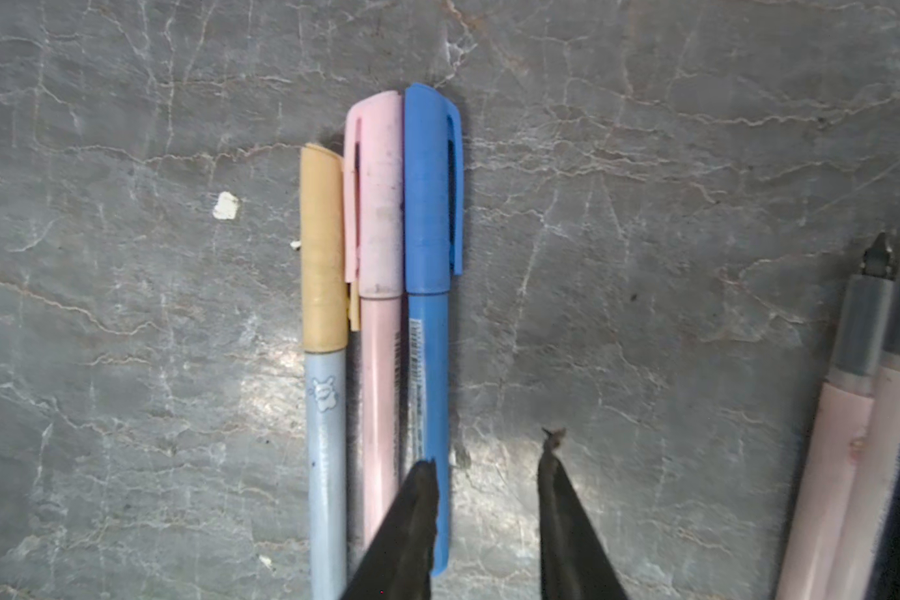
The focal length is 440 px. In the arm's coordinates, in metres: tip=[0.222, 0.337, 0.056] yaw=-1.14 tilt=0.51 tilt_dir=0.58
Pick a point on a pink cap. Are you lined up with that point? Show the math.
Pink cap: at (378, 189)
Spot straight below the gripper: (490, 410)
Error right in the picture ≈ -0.031 m
Error up in the picture ≈ 0.064 m
Picture right, in the arm's axes = (cos(yaw), sin(yaw)) = (cos(-1.14), sin(-1.14)) = (0.418, -0.909)
Picture up, in the arm's axes = (-sin(yaw), cos(yaw)) = (0.909, 0.418)
Move = error right × picture right + error up × picture up = -0.031 × (0.418, -0.909) + 0.064 × (0.909, 0.418) = (0.045, 0.055) m
Target = tip + move = (0.222, 0.337) + (0.045, 0.055) = (0.267, 0.392) m
Length of the move = √(0.045² + 0.055²) = 0.071 m
Lined up (within 0.02 m)? 0.071 ≥ 0.02, so no
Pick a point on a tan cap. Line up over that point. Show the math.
Tan cap: at (322, 245)
Spot straight below the gripper: (490, 410)
Error right in the picture ≈ -0.048 m
Error up in the picture ≈ 0.049 m
Picture right, in the arm's axes = (cos(yaw), sin(yaw)) = (cos(-1.14), sin(-1.14)) = (0.418, -0.909)
Picture up, in the arm's axes = (-sin(yaw), cos(yaw)) = (0.909, 0.418)
Move = error right × picture right + error up × picture up = -0.048 × (0.418, -0.909) + 0.049 × (0.909, 0.418) = (0.024, 0.064) m
Target = tip + move = (0.222, 0.337) + (0.024, 0.064) = (0.246, 0.401) m
Length of the move = √(0.024² + 0.064²) = 0.068 m
Lined up before the move (within 0.02 m)? 0.068 ≥ 0.02, so no
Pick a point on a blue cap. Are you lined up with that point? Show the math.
Blue cap: at (430, 183)
Spot straight below the gripper: (490, 410)
Error right in the picture ≈ -0.016 m
Error up in the picture ≈ 0.066 m
Picture right, in the arm's axes = (cos(yaw), sin(yaw)) = (cos(-1.14), sin(-1.14)) = (0.418, -0.909)
Picture up, in the arm's axes = (-sin(yaw), cos(yaw)) = (0.909, 0.418)
Move = error right × picture right + error up × picture up = -0.016 × (0.418, -0.909) + 0.066 × (0.909, 0.418) = (0.053, 0.042) m
Target = tip + move = (0.222, 0.337) + (0.053, 0.042) = (0.275, 0.379) m
Length of the move = √(0.053² + 0.042²) = 0.068 m
Lined up (within 0.02 m)? 0.068 ≥ 0.02, so no
